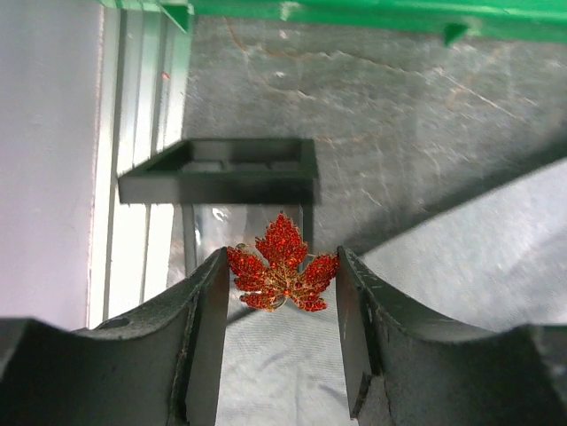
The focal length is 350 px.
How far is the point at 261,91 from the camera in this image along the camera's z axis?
180mm

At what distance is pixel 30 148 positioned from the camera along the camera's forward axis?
17.6 centimetres

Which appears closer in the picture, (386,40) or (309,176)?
(309,176)

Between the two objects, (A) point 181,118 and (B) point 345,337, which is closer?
(B) point 345,337

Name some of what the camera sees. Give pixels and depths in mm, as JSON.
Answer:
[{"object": "brooch", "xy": [282, 271], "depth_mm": 142}]

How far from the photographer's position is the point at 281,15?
0.168 m

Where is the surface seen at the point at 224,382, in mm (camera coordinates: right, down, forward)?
(-37, 98, 202)

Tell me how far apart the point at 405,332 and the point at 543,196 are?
0.484ft

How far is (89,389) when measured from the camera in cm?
4.7

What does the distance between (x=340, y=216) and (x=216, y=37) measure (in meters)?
0.112

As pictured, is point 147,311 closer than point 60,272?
Yes

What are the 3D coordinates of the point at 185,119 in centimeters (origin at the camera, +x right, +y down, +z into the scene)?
(-5.5, -5.1, 18.5)

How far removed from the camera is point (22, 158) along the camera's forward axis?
0.564 ft

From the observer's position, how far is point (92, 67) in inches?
8.22

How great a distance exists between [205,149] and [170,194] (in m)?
0.060

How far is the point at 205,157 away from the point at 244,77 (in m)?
0.046

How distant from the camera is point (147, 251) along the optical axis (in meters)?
0.217

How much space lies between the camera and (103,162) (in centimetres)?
22.8
